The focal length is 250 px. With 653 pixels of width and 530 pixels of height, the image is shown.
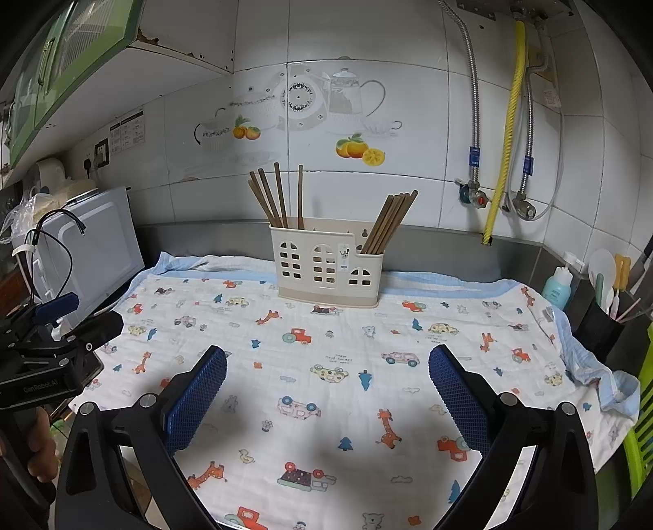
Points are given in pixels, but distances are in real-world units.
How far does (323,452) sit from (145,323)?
402 mm

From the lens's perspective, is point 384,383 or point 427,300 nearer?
point 384,383

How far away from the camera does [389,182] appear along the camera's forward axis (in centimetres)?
48.4

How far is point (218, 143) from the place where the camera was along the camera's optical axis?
0.476 metres

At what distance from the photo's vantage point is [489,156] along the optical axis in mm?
411

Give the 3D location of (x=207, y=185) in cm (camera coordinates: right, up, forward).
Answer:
(-28.4, 22.2, 52.9)

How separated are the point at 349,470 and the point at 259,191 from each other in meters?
0.394

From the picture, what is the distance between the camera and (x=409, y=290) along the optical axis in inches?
19.71

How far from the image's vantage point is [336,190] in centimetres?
50.7

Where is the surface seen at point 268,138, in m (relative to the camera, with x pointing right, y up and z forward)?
(-0.122, 0.294, 0.464)

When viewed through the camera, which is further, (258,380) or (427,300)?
(427,300)

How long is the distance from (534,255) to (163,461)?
0.728 meters

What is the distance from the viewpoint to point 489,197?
1.506 feet

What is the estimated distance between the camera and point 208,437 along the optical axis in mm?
228

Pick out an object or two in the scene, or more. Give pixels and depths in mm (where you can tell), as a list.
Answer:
- yellow hose (507, 134): 339 mm
- blue bottle (556, 287)

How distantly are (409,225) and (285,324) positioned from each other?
33.5cm

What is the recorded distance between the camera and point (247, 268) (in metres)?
0.559

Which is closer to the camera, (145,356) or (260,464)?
(260,464)
